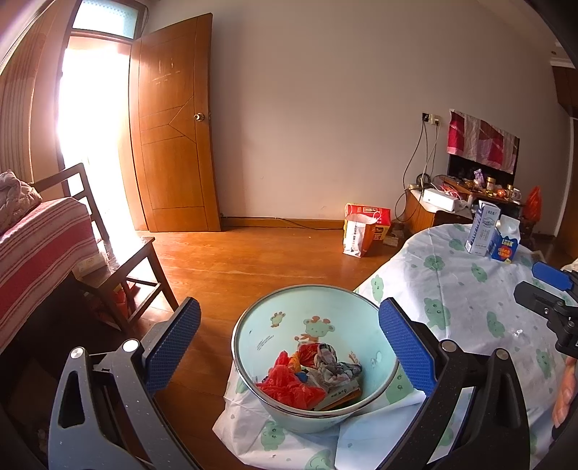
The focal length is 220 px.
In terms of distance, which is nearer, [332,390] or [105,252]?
[332,390]

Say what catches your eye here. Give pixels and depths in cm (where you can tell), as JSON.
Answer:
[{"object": "striped couch", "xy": [36, 246]}, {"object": "dark wooden chair", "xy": [119, 246], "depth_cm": 80.4}, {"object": "cluttered low cabinet", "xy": [466, 195], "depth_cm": 122.4}, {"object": "pale blue enamel basin", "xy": [260, 325], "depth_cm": 33.7}, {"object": "paper bag", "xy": [358, 235], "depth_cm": 144.5}]

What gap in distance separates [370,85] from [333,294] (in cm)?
166.6

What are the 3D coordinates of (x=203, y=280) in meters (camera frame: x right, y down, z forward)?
(-0.535, 0.267, 1.298)

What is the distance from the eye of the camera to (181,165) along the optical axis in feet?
5.180

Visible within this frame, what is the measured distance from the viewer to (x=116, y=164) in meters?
1.651

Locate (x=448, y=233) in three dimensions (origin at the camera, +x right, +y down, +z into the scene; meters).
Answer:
(0.432, -0.011, 0.493)

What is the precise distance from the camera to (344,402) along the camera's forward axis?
284 millimetres

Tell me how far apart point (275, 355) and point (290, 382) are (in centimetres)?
12.4

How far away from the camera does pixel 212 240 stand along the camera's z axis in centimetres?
172.8

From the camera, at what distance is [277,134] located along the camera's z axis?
1.571m

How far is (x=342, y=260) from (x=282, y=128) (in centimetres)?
107.2

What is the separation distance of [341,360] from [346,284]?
920 mm

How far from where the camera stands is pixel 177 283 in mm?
1265

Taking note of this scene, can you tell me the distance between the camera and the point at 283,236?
178.6cm

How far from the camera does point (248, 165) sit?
1.694m

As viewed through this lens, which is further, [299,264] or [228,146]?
[228,146]
